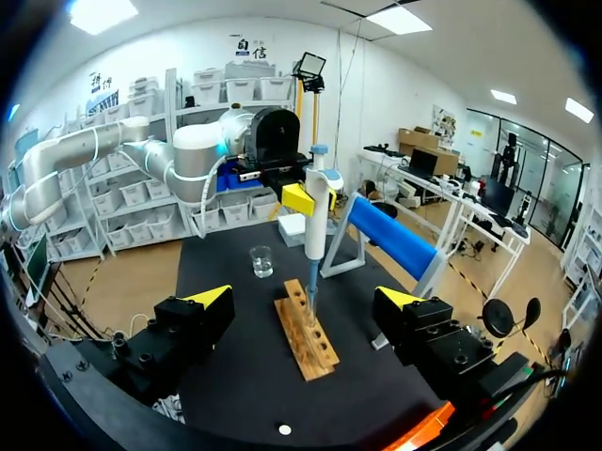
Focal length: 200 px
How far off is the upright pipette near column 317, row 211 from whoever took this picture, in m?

The camera is 0.22 meters from the upright pipette near column 317, row 211.

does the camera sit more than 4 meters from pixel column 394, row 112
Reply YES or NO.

NO.

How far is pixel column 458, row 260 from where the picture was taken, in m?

Estimated at 1.74 meters.

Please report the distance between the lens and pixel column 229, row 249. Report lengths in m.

0.72 meters.

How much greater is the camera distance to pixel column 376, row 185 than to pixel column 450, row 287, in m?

Pixel column 376, row 185 is farther by 1.50 meters.

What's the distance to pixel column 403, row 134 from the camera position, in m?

It's about 2.79 meters away.

